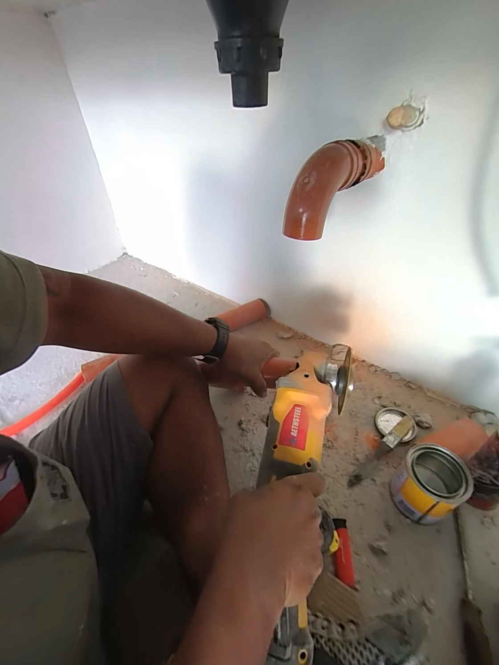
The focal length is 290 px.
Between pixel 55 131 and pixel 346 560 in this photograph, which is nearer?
pixel 346 560

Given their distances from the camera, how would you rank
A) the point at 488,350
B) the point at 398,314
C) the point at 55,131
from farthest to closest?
1. the point at 55,131
2. the point at 398,314
3. the point at 488,350

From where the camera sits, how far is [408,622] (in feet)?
1.000

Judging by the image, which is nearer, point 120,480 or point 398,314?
point 120,480

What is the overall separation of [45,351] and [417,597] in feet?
3.018

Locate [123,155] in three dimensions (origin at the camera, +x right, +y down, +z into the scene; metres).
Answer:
(-0.427, -0.602, 0.987)

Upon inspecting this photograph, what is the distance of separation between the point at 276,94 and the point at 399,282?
434 millimetres

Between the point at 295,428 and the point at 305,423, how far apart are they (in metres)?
0.014

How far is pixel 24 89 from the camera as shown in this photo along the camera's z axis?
714 mm

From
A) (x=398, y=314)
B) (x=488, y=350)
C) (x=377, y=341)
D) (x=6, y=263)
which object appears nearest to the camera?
(x=6, y=263)

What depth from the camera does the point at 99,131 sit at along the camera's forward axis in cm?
94.9

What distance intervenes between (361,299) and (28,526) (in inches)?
24.09

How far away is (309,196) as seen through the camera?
0.367 m

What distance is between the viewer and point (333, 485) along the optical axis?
19.88 inches

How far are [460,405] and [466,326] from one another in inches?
7.27

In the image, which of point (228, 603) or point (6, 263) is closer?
point (228, 603)

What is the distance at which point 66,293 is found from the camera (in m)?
0.319

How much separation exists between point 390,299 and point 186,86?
668mm

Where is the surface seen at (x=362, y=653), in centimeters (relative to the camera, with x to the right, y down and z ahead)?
(11.4, 32.3, 29.3)

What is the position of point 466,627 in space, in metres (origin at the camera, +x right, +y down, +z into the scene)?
(0.270, 0.369, 0.363)

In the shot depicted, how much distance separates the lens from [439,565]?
1.367 ft

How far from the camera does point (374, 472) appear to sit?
20.22 inches

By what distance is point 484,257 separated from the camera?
1.508ft
